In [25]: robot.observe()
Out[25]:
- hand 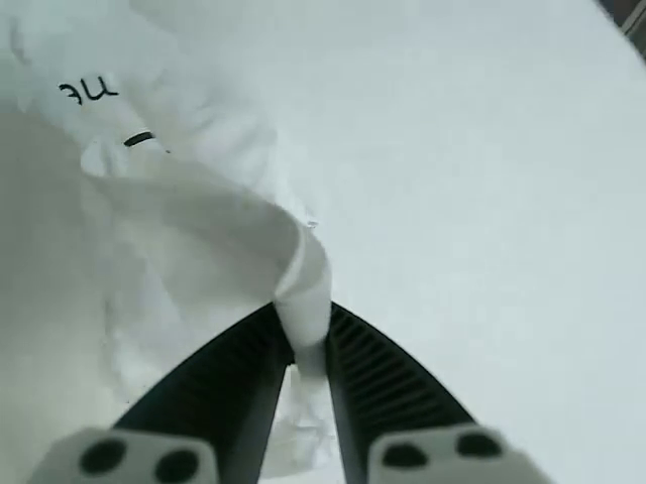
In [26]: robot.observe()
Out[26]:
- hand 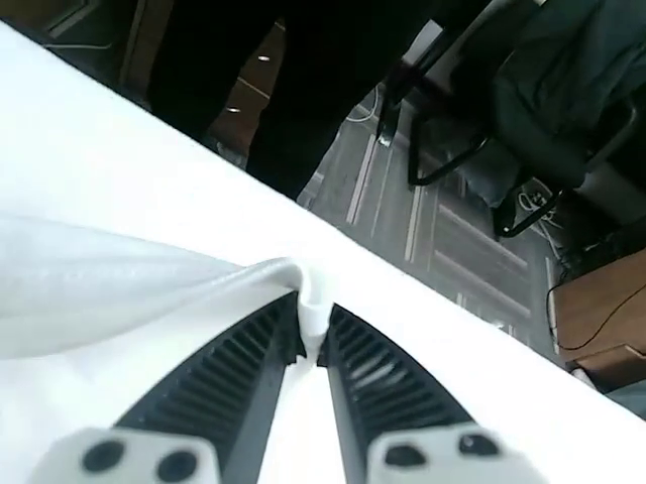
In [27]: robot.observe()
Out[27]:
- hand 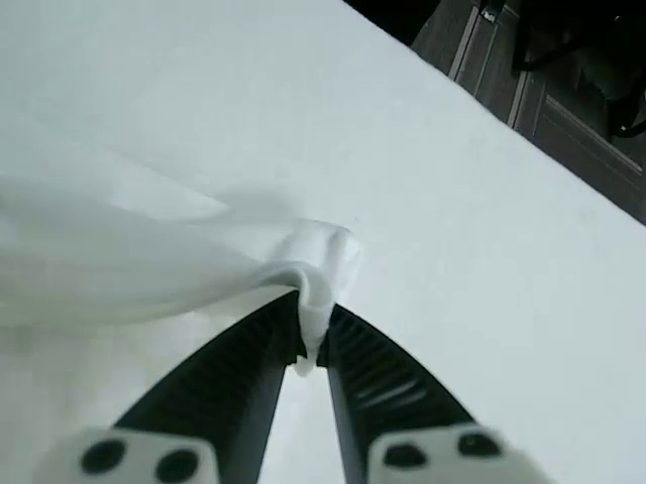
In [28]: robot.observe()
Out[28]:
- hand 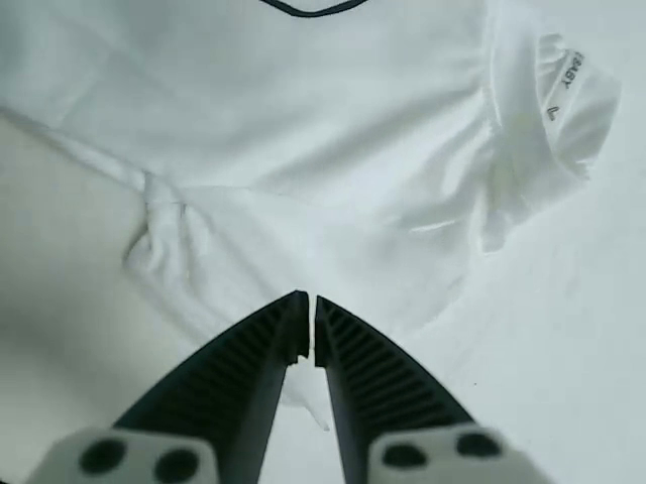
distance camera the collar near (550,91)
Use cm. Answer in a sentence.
Looking through the camera, the collar near (550,91) is about 20.4 cm away.
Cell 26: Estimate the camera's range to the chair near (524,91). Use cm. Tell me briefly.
The depth of the chair near (524,91) is 169.3 cm.
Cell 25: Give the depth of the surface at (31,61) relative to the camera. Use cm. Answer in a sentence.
Along the camera's viewing axis, the surface at (31,61) is 24.0 cm out.
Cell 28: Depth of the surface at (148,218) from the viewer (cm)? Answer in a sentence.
From where the picture was taken, the surface at (148,218) is about 20.8 cm away.
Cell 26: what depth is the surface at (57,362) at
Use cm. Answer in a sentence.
The camera sees the surface at (57,362) at a depth of 22.0 cm.
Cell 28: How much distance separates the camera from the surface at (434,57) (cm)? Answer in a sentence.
The range from the camera to the surface at (434,57) is 19.8 cm.
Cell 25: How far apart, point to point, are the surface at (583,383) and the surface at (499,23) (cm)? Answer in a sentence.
The Euclidean distance from the surface at (583,383) to the surface at (499,23) measures 26.6 cm.
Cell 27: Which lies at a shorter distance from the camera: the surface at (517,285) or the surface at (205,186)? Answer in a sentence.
Looking at the surface at (517,285) and the surface at (205,186), the camera sits closer to the surface at (205,186).
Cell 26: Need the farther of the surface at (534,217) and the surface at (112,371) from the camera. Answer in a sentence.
Between the surface at (112,371) and the surface at (534,217), the one that lies farther from the camera is the surface at (534,217).
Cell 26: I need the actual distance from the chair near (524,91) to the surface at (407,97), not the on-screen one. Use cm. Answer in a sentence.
A straight line from the chair near (524,91) to the surface at (407,97) would be 53.0 cm long.
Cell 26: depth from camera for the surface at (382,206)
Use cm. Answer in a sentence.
Measured from the camera, the surface at (382,206) is 159.3 cm away.
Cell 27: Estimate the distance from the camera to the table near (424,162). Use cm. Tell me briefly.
The depth of the table near (424,162) is 24.2 cm.
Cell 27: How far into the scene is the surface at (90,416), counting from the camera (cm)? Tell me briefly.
The depth at the surface at (90,416) is 15.6 cm.
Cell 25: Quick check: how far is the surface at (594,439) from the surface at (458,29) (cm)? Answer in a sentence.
A string stretched from the surface at (594,439) to the surface at (458,29) would measure 31.6 cm.
